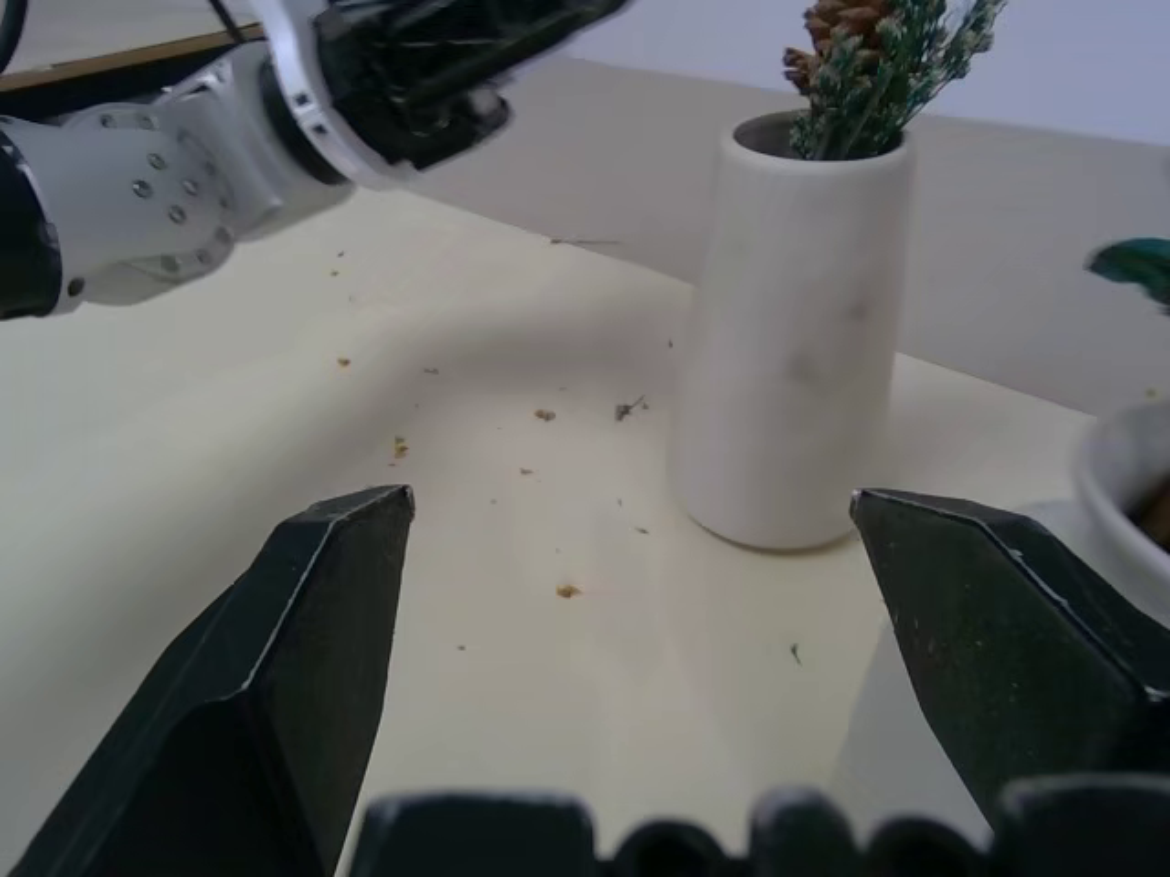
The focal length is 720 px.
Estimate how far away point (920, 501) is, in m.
0.088
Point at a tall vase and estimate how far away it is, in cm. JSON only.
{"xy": [790, 329], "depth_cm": 21.5}
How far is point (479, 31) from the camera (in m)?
0.225
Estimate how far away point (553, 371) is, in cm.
37.5
